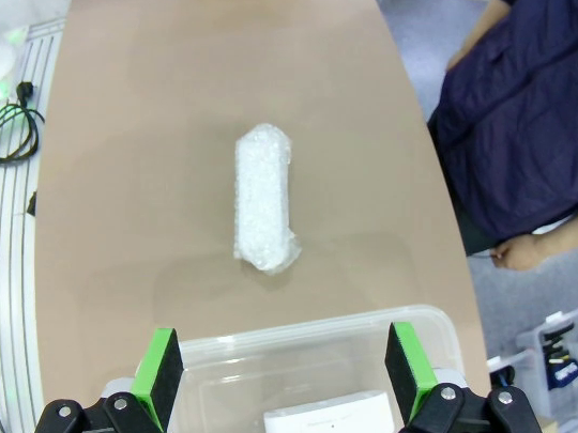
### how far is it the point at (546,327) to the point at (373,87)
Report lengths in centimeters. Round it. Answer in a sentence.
The vector from the point at (546,327) to the point at (373,87) has a length of 128 cm.

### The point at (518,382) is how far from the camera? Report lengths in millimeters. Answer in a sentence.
The point at (518,382) lies at roughly 1221 mm from the camera.

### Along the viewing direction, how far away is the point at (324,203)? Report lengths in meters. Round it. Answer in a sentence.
The point at (324,203) sits 0.52 m from the camera.

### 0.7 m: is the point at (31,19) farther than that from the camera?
Yes.

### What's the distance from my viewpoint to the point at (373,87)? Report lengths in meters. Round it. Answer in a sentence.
The point at (373,87) has a depth from the camera of 0.59 m.

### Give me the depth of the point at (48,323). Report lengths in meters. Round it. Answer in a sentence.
From where the picture was taken, the point at (48,323) is about 0.44 m away.

